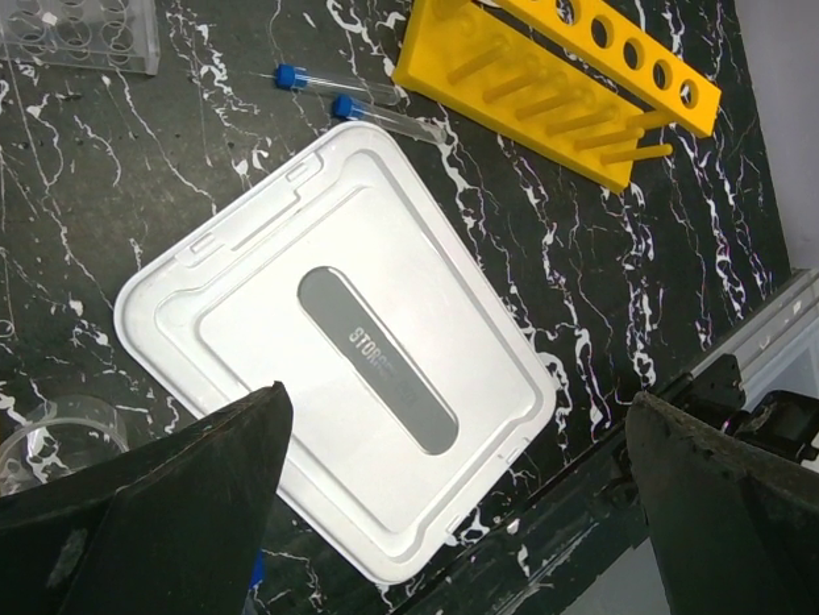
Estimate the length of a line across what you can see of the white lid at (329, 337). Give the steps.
Physical span: about 28.5 cm
Edge pixels: (231, 205), (462, 517)
Apparent span = sqrt((462 - 231)^2 + (517 - 205)^2) = 388 px
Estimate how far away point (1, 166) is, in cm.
29.4
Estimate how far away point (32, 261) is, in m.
0.305
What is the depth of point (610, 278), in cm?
53.2
